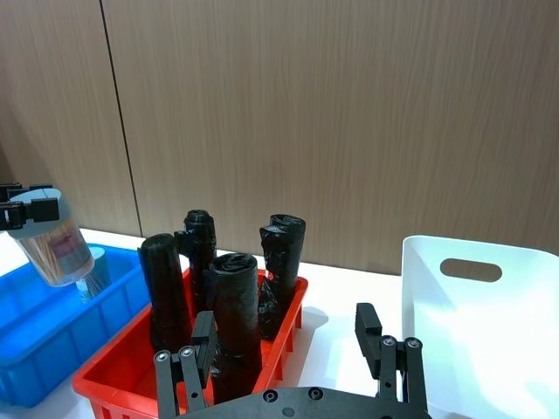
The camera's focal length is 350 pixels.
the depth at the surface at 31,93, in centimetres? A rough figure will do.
71
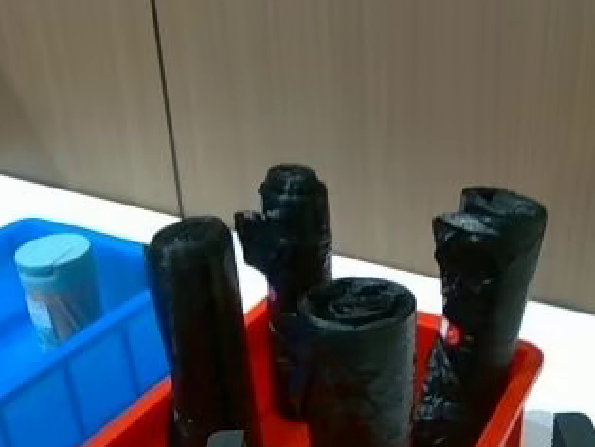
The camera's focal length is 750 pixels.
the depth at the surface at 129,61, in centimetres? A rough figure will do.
73
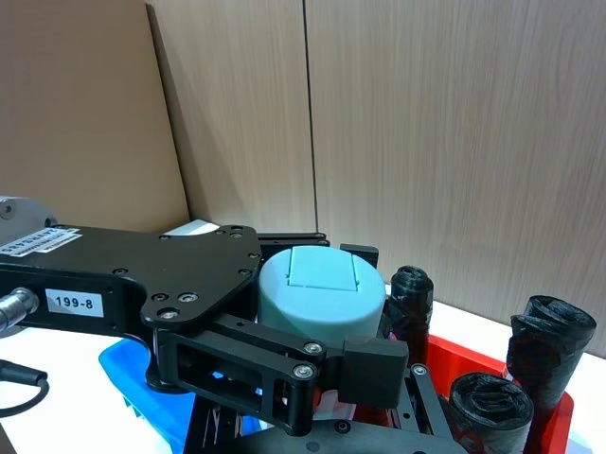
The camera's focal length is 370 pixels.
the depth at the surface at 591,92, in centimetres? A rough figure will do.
37
